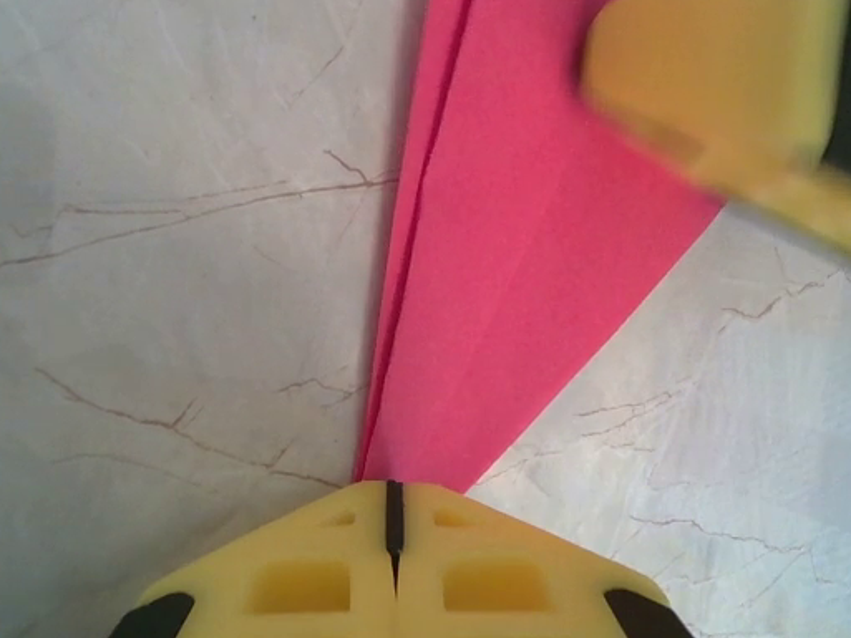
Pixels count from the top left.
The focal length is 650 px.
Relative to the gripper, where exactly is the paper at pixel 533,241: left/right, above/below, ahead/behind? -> right: 2.3 cm, then up: 3.0 cm, then forward: 3.1 cm
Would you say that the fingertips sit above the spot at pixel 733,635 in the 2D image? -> yes
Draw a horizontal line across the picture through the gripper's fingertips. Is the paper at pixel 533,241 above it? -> yes
